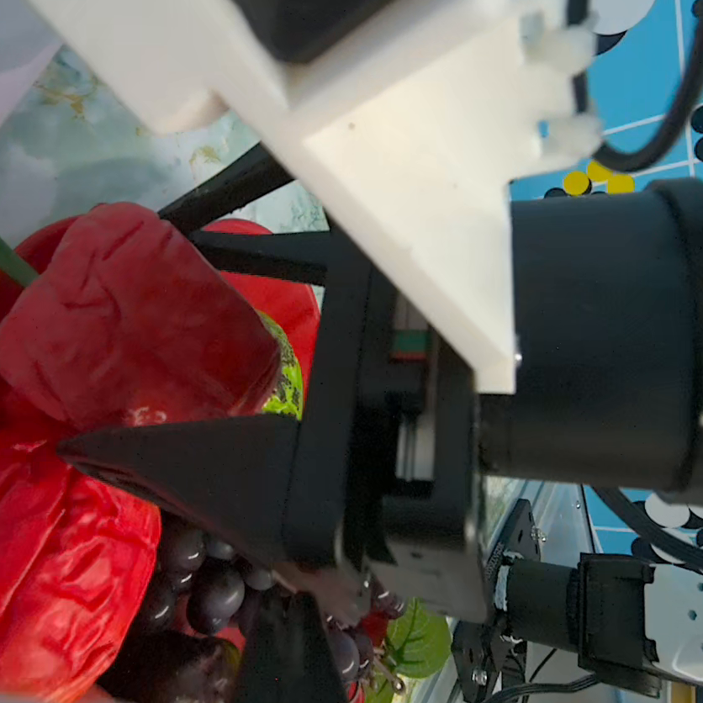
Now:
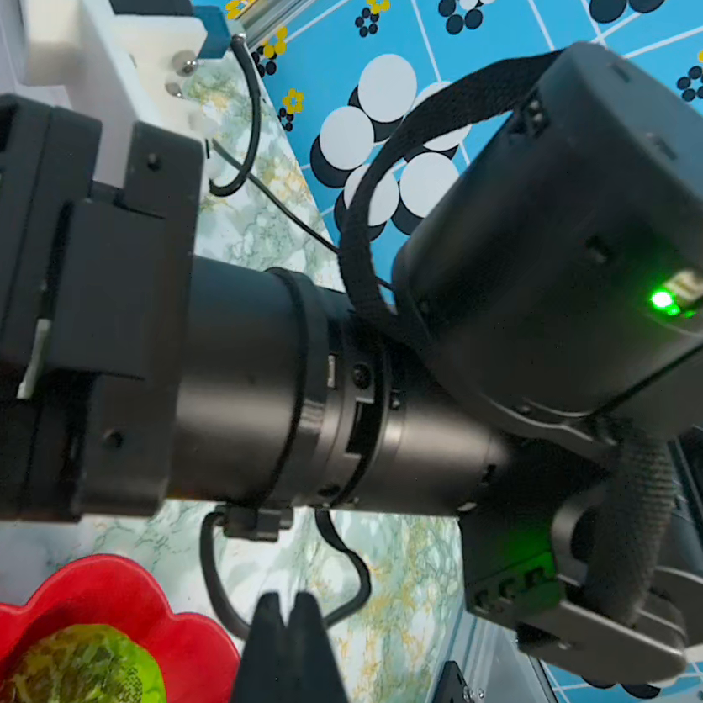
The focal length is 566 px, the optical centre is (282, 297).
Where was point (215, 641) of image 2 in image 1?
hidden
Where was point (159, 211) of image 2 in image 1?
moved
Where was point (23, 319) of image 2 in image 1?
moved
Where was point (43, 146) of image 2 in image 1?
moved
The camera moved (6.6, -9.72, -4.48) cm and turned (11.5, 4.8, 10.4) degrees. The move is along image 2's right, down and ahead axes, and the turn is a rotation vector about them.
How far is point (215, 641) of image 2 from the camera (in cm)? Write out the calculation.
Match in image 1: hidden, so can't triangulate
Depth by eye ≈ 32.4 cm
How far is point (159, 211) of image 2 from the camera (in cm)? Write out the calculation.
Match in image 1: it moved, so can't triangulate
Depth by eye ≈ 9.8 cm
